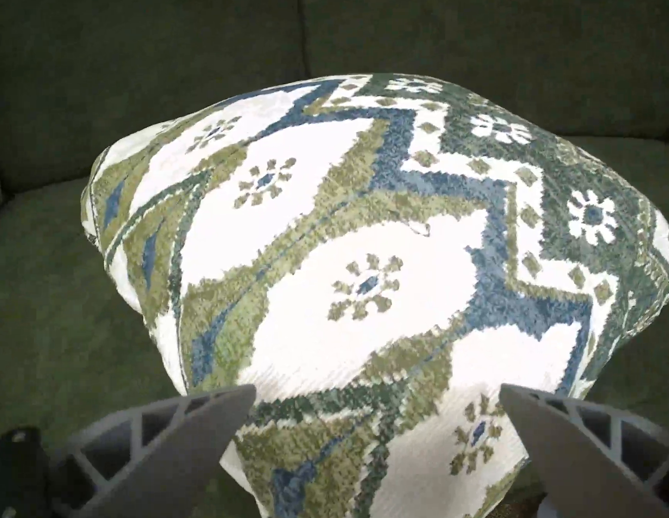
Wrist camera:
Prompt: quick check: the spot at (x=652, y=464) or the spot at (x=51, y=157) closer to cam? Answer in JSON.
Response: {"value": "spot at (x=652, y=464)"}

Prompt: quick check: the spot at (x=121, y=51) or the spot at (x=583, y=245) closer to cam? Answer in JSON.
Response: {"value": "spot at (x=583, y=245)"}

Prompt: How far away from the viewer does the spot at (x=640, y=42) sit (metres)? Answer in JSON.
Response: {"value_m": 0.632}

Prompt: How far away from the viewer does the spot at (x=605, y=26) sit (metres)? Answer in JSON.
Response: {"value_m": 0.623}

Prompt: From the camera, how far is the spot at (x=250, y=69) (metres)? Answer in JSON.
Response: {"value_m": 0.615}

Prompt: Tell me how far it is between the spot at (x=51, y=157) and the spot at (x=652, y=464). Measure in metres. Answer in JSON.
Response: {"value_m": 0.836}

